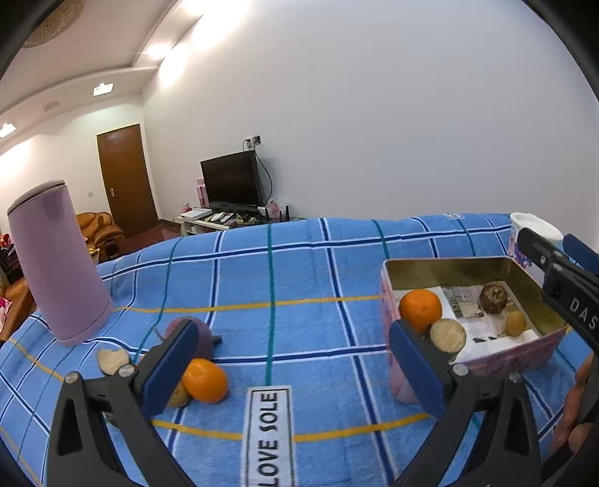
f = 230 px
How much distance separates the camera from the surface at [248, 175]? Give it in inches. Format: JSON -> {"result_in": 64.8}
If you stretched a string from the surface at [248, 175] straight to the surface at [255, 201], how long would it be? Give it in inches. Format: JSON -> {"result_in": 8.4}
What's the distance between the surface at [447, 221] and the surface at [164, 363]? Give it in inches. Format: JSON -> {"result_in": 15.4}
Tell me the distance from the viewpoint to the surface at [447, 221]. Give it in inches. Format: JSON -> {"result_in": 12.0}
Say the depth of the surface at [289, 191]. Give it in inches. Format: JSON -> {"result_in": 65.1}
